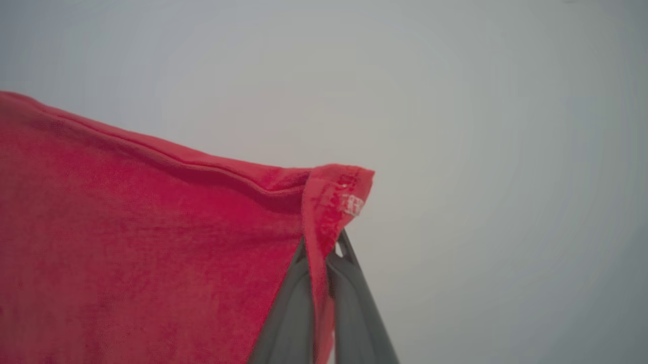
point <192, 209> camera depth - 18.2 cm.
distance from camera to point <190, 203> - 18.2 cm.
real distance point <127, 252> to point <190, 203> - 5.8 cm.
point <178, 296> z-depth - 18.1 cm.
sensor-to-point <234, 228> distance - 18.1 cm.
